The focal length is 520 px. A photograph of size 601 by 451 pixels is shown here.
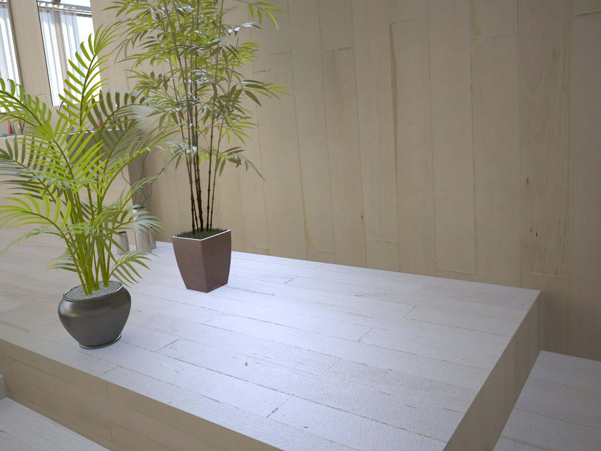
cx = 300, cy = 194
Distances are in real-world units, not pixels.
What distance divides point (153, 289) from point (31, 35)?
2.59 m

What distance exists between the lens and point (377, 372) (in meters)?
1.61

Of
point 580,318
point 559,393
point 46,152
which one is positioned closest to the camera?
point 46,152

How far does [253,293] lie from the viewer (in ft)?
7.83

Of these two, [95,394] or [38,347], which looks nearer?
[95,394]

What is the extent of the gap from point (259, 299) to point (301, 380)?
75cm

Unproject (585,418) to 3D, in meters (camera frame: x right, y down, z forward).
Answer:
(0.95, 0.75, 1.73)

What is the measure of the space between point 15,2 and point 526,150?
154 inches

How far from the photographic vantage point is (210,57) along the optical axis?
8.01 ft

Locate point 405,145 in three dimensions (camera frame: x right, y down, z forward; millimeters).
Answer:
(484, -226, 2400)

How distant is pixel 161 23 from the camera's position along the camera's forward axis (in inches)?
103

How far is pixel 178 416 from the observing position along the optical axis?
4.91ft

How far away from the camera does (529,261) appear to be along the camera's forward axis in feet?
7.13

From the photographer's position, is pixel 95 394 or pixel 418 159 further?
pixel 418 159

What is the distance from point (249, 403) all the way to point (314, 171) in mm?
1439

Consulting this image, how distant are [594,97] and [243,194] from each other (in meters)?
1.83

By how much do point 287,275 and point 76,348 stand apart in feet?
3.41

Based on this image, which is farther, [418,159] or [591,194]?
[418,159]

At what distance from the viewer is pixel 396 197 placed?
2472mm

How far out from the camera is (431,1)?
2217mm

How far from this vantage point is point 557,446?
1604 mm

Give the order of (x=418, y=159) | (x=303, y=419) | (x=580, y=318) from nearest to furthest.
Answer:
1. (x=303, y=419)
2. (x=580, y=318)
3. (x=418, y=159)

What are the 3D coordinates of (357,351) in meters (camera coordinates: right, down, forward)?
(0.19, 0.53, 1.75)
